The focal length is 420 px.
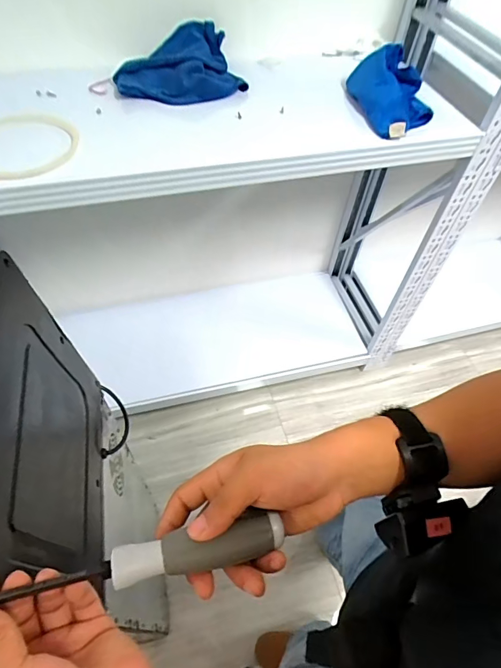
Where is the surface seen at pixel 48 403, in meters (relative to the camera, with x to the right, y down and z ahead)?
(-0.220, 0.076, 0.453)

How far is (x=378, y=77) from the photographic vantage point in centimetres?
81.5

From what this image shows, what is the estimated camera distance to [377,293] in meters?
1.70

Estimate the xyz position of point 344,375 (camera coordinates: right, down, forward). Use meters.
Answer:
(0.342, 0.150, 1.503)

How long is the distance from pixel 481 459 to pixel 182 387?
144.7cm

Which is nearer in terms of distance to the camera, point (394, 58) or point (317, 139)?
point (394, 58)

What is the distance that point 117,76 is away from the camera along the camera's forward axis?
812 millimetres

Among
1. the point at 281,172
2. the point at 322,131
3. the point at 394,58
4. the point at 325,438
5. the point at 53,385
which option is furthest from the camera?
the point at 322,131

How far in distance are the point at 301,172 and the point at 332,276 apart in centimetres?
92.4

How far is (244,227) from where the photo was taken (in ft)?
4.40

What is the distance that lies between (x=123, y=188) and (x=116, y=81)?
28.7cm

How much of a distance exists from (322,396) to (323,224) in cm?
59.9

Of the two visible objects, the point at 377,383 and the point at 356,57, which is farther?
the point at 377,383

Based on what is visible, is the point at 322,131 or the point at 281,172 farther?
the point at 322,131

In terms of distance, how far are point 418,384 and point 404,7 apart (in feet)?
3.71

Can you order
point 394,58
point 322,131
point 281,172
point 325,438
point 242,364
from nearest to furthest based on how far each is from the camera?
point 325,438
point 281,172
point 394,58
point 322,131
point 242,364

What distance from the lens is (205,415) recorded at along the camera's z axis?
139.5 centimetres

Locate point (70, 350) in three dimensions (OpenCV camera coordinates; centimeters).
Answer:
(-23.9, 2.2, 55.1)

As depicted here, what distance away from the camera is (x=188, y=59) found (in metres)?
0.80

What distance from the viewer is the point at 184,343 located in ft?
5.29

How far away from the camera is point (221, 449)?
4.391 feet

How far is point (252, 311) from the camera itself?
63.56 inches

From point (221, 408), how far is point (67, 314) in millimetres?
617
